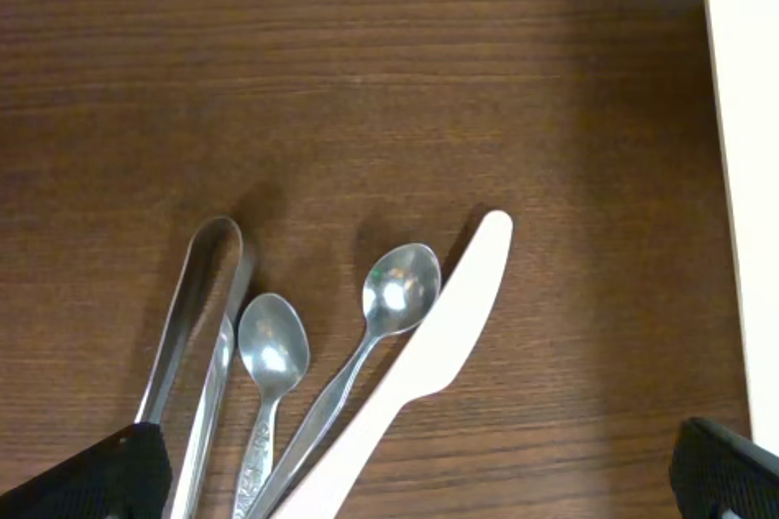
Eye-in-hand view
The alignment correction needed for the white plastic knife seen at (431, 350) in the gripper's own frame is 0.004 meters to the right and 0.051 meters down.
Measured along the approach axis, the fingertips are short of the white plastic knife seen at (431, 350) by 0.101 meters.
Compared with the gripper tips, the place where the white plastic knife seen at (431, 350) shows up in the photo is higher.
